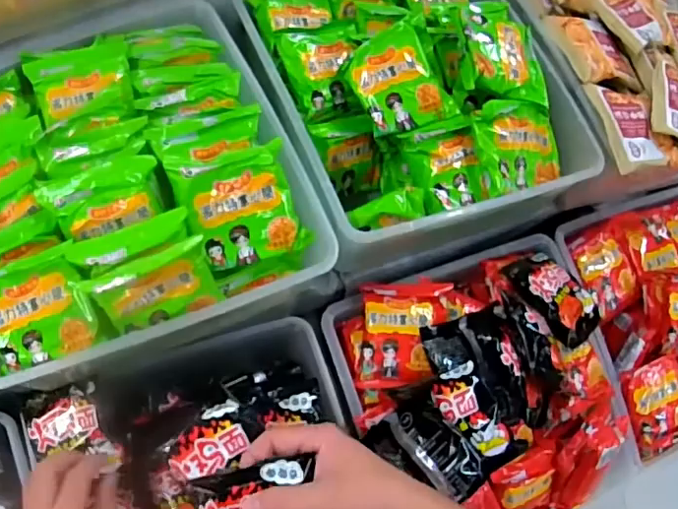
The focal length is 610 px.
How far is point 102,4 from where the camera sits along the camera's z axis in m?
0.53

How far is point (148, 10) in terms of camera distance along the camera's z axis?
54.7cm

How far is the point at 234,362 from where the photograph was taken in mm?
655

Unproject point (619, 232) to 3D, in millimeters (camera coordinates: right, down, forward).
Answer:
(378, -40, 743)

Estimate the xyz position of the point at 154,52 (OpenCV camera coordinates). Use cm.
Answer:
(-15.4, -18.6, 50.9)

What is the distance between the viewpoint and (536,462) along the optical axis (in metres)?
0.59

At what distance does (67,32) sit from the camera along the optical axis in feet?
1.73

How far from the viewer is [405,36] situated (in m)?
0.55

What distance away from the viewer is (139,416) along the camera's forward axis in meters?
0.56

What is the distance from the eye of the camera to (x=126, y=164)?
43.7 cm

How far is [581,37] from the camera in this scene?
2.020 ft
